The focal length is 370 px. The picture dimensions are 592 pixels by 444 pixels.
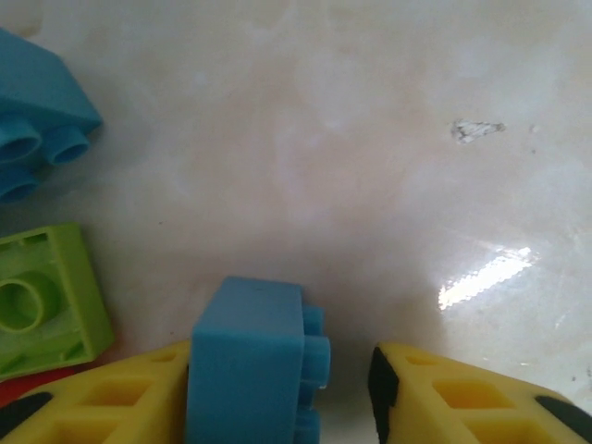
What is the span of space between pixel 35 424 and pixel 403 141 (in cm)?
8.8

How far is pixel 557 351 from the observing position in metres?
0.091

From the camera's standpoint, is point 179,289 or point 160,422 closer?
point 160,422

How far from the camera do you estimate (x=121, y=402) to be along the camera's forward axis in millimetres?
71

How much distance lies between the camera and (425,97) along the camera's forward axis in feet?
0.276

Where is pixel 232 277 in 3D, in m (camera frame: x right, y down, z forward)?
(-0.014, 0.013, 0.091)

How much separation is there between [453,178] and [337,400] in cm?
6.4

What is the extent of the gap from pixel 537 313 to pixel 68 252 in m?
0.113

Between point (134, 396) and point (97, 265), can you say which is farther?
point (97, 265)

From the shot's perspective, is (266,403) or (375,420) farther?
(375,420)

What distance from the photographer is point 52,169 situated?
0.090 meters

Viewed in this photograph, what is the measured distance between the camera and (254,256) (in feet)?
0.297

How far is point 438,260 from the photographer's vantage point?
8.9cm

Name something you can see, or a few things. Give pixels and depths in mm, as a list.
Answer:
- blue lego (248, 365): 62 mm

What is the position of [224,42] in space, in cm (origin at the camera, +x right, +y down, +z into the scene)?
(-1.5, -4.2, 8.4)

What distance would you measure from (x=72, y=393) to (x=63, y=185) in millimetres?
51

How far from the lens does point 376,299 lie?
0.091m

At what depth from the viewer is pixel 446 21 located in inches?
3.21
